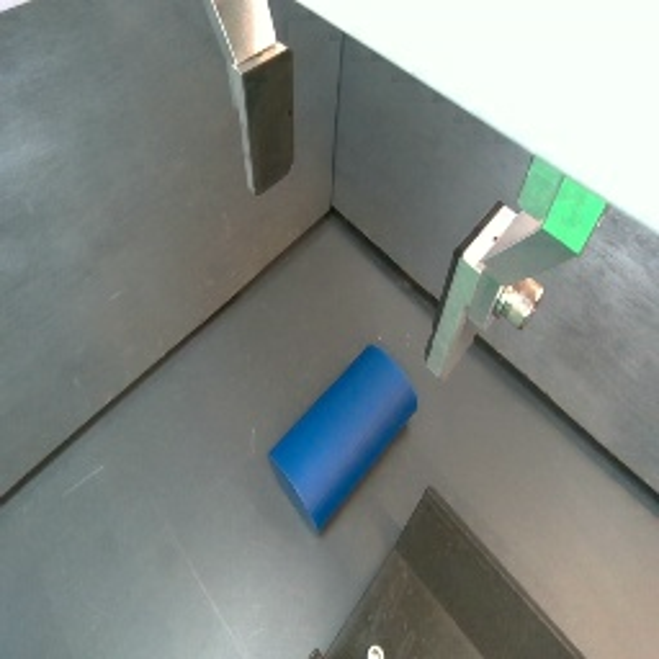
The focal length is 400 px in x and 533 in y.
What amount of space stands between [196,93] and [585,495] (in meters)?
0.378

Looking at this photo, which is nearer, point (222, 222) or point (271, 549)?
point (271, 549)

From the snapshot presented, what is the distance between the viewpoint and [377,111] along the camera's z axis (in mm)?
383

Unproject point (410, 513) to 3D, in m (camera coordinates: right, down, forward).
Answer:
(0.062, 0.095, 0.280)

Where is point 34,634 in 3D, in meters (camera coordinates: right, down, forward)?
(-0.178, 0.140, 0.247)

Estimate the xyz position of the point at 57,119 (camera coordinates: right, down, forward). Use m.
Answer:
(-0.188, -0.114, 0.285)

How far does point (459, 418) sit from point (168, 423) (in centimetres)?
22.6

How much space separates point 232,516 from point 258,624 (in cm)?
5.5

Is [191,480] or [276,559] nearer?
[276,559]

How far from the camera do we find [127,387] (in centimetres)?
32.5

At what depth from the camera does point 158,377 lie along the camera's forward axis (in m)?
0.330

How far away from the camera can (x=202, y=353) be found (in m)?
0.340

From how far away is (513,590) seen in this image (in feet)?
0.735

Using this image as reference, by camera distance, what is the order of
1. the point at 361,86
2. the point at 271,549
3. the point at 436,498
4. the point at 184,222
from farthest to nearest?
1. the point at 361,86
2. the point at 184,222
3. the point at 271,549
4. the point at 436,498

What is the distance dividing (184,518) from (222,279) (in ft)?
0.497

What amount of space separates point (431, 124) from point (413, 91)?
0.031 m

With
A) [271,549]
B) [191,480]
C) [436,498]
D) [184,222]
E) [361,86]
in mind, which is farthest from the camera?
[361,86]

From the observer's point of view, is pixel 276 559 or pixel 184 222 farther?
pixel 184 222

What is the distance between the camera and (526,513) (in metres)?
0.279

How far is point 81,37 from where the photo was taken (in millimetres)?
290

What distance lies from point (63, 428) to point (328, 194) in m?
0.276

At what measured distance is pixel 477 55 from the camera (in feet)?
0.228

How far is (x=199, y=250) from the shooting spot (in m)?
0.340
